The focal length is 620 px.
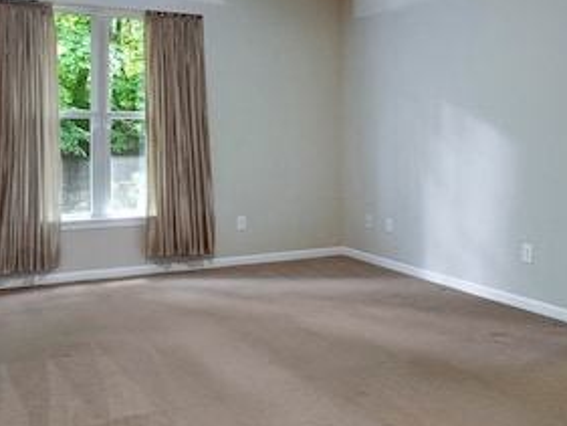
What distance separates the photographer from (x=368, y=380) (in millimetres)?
3191

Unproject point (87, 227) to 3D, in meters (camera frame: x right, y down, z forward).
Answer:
(-1.64, 0.10, 5.20)

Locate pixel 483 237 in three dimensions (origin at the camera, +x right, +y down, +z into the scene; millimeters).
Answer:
(1495, 161, 4749)

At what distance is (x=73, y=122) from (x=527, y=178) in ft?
11.8

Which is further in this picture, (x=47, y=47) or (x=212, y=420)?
(x=47, y=47)

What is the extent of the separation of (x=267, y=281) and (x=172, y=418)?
251cm

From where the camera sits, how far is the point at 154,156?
17.5 feet

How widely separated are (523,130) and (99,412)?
3239 millimetres

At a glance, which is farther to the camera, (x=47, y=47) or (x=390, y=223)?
(x=390, y=223)

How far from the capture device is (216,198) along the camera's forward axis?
5715 millimetres

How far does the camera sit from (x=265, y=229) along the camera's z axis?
19.7ft

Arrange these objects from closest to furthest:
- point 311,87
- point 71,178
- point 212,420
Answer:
point 212,420 → point 71,178 → point 311,87

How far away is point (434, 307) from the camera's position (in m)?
4.47

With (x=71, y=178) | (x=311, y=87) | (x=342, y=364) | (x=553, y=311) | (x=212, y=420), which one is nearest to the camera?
(x=212, y=420)

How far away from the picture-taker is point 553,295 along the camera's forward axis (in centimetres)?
425

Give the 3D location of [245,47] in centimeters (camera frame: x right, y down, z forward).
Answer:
(-36, -157, 567)

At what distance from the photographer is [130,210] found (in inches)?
214

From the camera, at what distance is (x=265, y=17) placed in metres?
5.74

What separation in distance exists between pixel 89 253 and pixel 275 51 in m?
2.51

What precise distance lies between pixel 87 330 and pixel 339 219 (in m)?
3.12

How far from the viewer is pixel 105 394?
300 centimetres

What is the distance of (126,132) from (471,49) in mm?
2948
